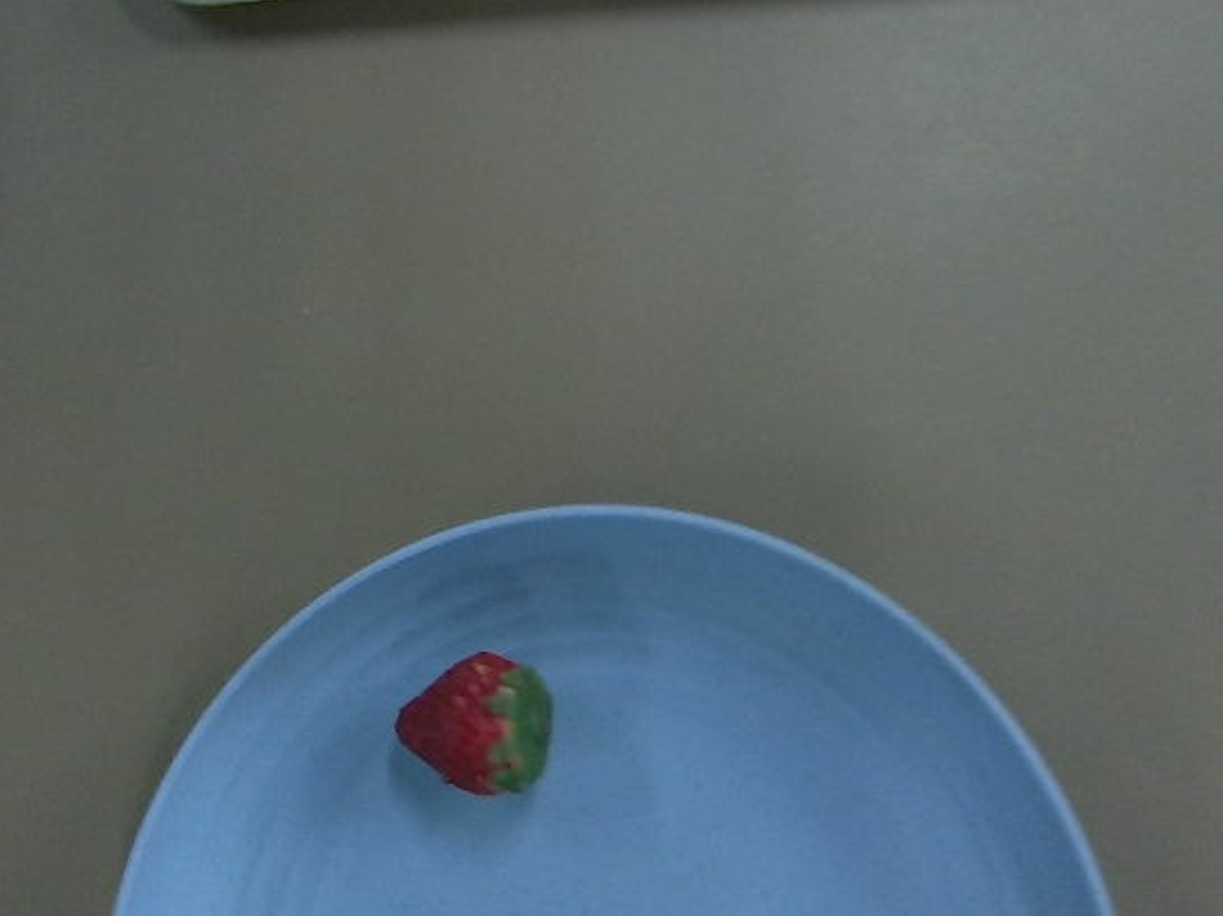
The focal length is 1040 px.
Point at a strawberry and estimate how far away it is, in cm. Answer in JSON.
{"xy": [478, 724], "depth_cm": 24.3}
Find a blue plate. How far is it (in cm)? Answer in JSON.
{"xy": [785, 780], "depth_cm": 25.0}
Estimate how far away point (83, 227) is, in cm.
31.2
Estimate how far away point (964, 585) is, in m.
0.26
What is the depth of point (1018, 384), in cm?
26.9
